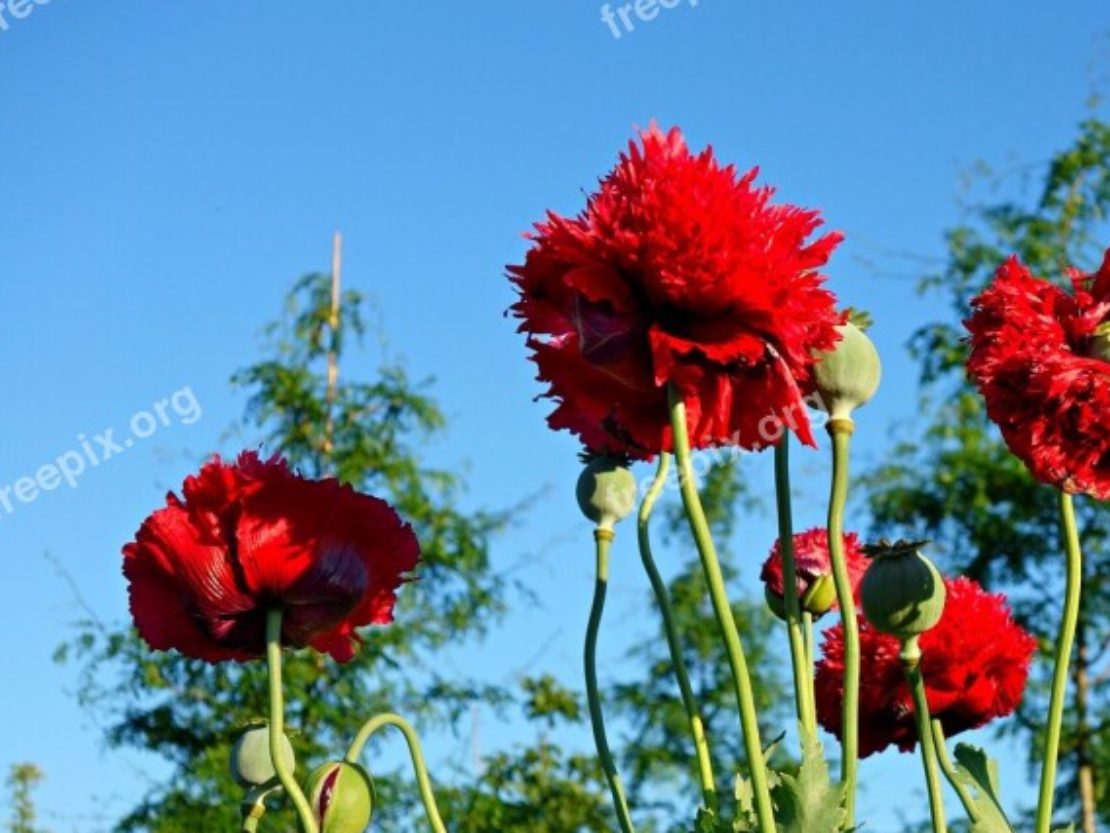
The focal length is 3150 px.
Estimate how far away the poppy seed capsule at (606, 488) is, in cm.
122.1
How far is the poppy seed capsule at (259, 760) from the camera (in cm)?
114.8
